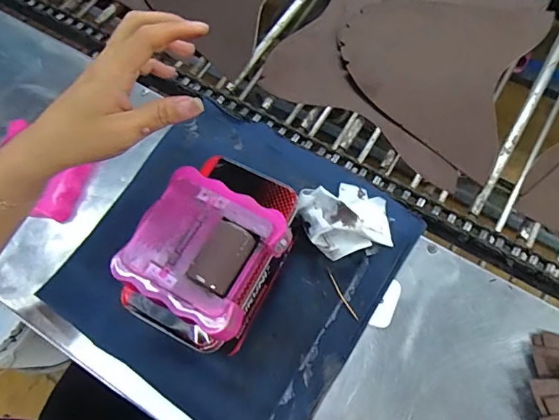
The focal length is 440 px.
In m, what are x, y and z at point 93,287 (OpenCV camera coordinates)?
(-0.191, 0.080, 0.467)

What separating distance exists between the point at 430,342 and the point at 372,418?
9.3cm

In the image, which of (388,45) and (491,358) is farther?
(388,45)

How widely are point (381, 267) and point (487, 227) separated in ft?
0.447

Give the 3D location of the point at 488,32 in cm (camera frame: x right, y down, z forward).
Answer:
(28.0, -23.7, 58.3)

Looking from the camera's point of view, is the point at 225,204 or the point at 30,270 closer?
the point at 225,204

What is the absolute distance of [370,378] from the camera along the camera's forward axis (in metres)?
0.429

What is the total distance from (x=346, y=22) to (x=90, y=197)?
1.305 ft

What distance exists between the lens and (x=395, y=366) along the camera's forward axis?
0.432 metres

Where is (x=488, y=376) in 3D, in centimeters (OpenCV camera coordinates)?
(20.2, 16.0, 42.1)

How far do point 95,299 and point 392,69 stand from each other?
1.509 ft

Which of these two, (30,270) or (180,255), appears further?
(30,270)

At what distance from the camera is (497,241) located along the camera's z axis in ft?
1.595

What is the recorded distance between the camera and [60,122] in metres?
0.314

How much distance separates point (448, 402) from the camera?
16.40 inches

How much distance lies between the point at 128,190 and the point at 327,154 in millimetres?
237

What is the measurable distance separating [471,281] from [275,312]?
0.207 m

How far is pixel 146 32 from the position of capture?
0.303m

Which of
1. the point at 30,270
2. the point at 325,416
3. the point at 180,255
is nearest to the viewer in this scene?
the point at 180,255

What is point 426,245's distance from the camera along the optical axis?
0.474 metres

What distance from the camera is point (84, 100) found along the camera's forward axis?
0.307 metres

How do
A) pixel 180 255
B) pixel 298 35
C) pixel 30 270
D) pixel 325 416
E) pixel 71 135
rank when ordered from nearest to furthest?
pixel 71 135, pixel 180 255, pixel 325 416, pixel 30 270, pixel 298 35

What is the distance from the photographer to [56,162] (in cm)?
32.5
